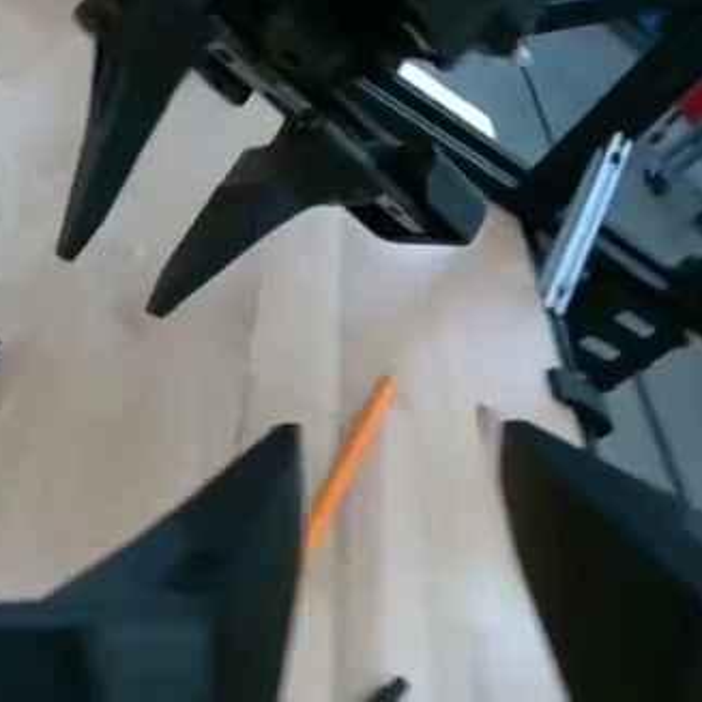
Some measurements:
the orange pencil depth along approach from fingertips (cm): 19.2
